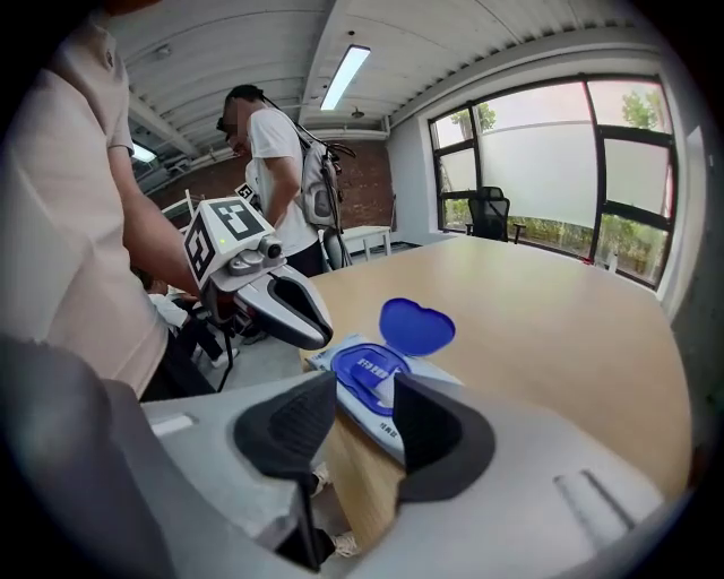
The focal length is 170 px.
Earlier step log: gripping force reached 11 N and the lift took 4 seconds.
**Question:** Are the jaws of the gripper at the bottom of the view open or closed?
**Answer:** The gripper is open, with a clear gap between its two black fingertips.

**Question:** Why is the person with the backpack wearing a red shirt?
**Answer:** The person with the backpack is actually wearing a white shirt, not a red one.

**Question:** Estimate how far the spot at x=460, y=182 lies from the office chair at x=492, y=209 in the physical scene. (in centimeters) A rough figure will do.
**Answer:** 130

**Question:** Checking: how far is the spot at x=453, y=368 from the spot at x=377, y=248 in centimeters? A rough figure will do.
**Answer:** 417

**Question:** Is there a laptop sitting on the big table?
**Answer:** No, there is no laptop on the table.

**Question:** I'm checking: the office chair at x=492, y=209 further than 93 centimeters from the camera?
**Answer:** yes

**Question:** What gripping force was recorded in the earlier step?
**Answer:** The recorded gripping force was 11 N.

